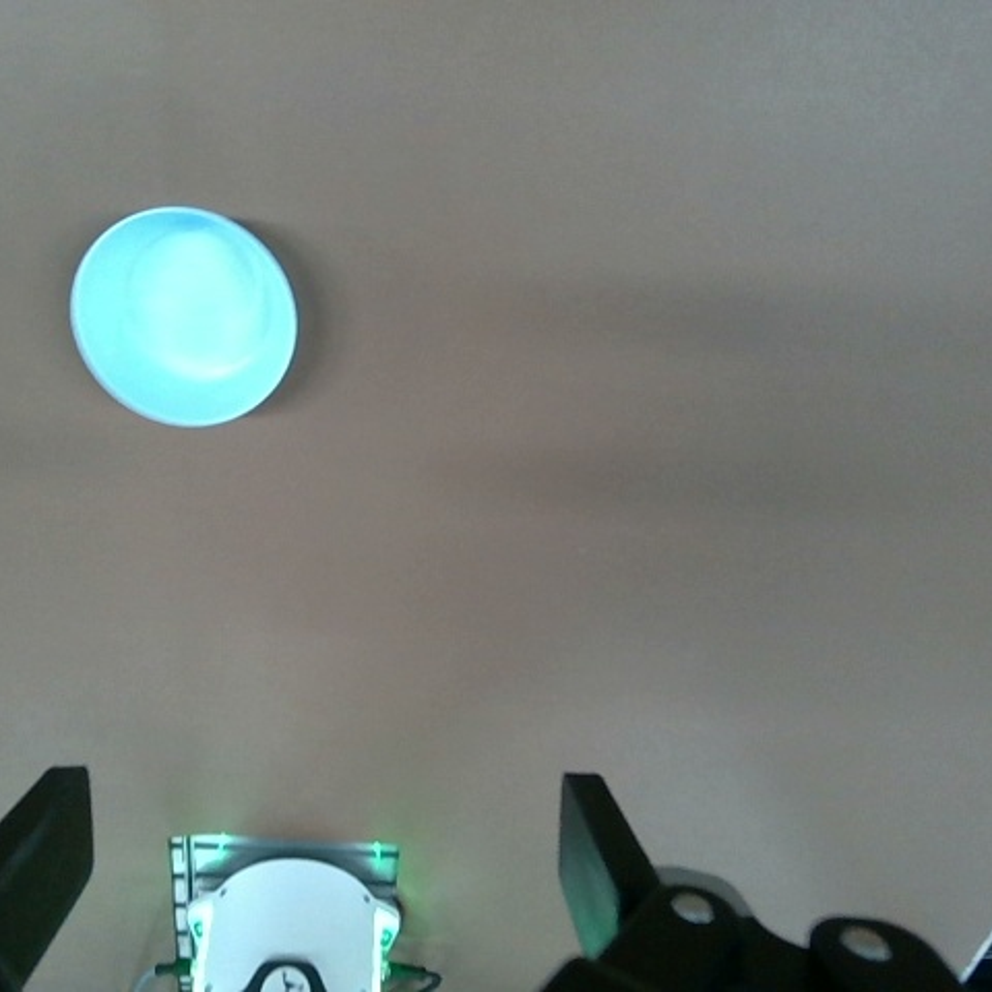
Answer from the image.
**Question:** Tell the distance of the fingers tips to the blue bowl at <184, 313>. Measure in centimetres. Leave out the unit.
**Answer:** 37.3

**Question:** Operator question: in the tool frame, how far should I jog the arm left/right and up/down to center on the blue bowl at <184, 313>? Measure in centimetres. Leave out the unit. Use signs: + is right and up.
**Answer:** [-10.6, 13.4]

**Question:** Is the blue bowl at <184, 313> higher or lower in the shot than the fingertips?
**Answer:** higher

